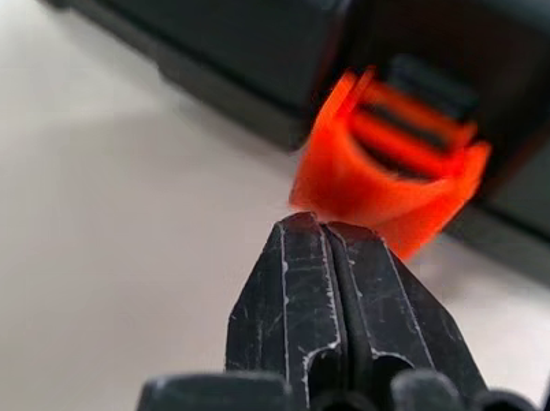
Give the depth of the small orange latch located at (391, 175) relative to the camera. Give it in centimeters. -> 9.3
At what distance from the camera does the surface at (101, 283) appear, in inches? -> 4.8
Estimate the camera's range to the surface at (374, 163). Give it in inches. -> 3.7
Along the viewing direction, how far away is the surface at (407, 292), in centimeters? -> 7.2
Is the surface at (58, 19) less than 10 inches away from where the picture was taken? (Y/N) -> Y.
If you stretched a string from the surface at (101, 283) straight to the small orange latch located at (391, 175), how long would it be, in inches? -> 2.7
